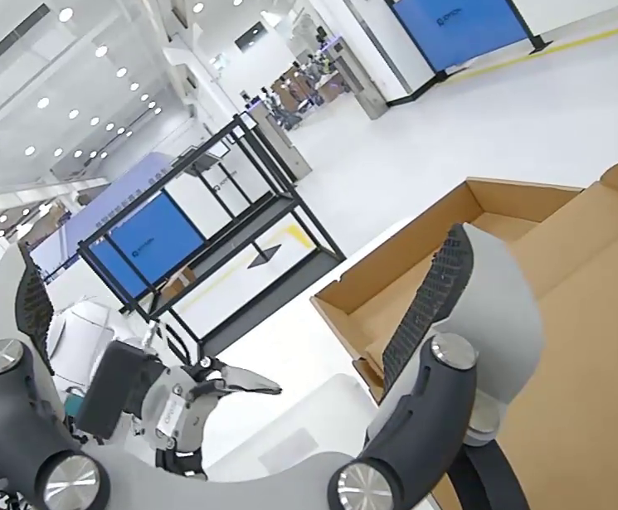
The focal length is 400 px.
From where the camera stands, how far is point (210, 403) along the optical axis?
0.359 meters

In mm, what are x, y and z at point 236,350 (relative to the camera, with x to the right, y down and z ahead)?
(-173, 228, 877)

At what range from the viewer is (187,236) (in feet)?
7.184

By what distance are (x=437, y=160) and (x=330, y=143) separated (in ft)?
8.523

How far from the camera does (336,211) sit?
3530 mm

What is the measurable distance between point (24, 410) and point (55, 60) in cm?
596.4

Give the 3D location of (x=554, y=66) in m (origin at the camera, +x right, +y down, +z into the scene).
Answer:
(1.734, -1.309, 2.996)

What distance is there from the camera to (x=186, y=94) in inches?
217.58

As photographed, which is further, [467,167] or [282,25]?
[282,25]

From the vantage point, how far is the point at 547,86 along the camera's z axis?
9.322 feet

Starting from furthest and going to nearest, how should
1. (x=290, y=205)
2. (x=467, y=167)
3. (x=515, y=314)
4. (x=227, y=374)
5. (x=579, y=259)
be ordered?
1. (x=467, y=167)
2. (x=290, y=205)
3. (x=579, y=259)
4. (x=227, y=374)
5. (x=515, y=314)

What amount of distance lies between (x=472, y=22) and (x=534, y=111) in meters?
1.426

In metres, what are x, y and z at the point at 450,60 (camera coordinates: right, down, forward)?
(1.403, -1.912, 4.143)

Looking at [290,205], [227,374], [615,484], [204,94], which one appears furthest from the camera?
[204,94]

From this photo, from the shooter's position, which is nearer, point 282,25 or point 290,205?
point 290,205

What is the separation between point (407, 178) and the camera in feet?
10.171

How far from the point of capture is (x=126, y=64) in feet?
17.315

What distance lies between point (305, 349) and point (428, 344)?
2.111 feet

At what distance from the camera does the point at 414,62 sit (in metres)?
4.430

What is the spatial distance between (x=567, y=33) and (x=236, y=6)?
4244 mm

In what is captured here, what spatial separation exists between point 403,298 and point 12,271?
59.9 cm

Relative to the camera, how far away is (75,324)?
0.404 meters
